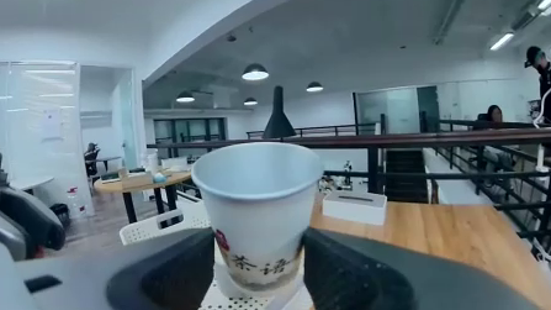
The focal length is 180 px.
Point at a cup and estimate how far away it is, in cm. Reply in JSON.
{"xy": [257, 208], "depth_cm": 6.0}
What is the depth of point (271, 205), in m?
0.06
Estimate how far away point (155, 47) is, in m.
2.63
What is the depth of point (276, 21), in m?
3.50
